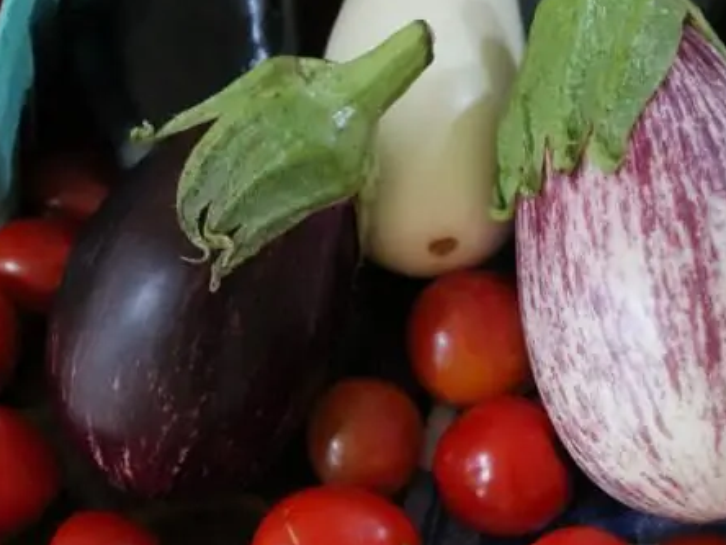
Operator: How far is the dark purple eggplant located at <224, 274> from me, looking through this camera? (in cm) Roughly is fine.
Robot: 47 cm.
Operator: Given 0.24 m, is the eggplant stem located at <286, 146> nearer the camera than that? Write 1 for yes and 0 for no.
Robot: 0
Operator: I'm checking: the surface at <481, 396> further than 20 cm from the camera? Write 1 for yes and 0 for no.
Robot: 1
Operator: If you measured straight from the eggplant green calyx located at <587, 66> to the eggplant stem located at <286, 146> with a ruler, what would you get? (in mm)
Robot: 66 mm.
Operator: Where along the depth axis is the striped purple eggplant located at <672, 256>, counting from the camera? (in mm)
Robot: 458 mm.
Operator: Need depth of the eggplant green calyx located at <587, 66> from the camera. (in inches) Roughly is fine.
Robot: 19 in.
